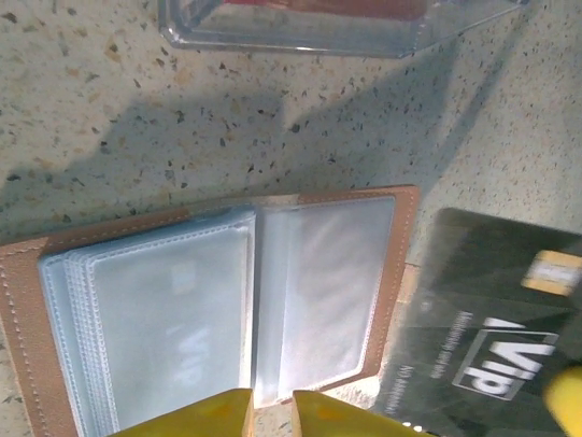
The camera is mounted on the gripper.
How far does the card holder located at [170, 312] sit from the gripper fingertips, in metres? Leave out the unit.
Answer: 0.055
